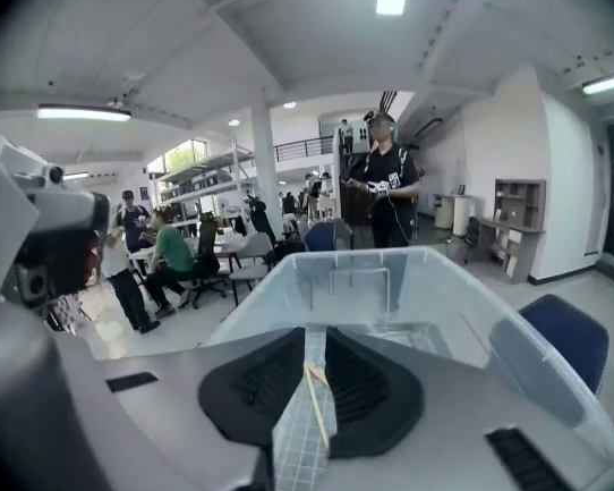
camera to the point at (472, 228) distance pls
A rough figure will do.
approx. 2.1m
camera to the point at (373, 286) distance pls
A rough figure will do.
approx. 0.5m
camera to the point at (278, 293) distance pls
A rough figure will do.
approx. 0.4m
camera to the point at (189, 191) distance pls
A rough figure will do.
approx. 2.4m
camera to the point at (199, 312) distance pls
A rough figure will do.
approx. 1.9m
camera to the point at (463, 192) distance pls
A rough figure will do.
approx. 2.5m
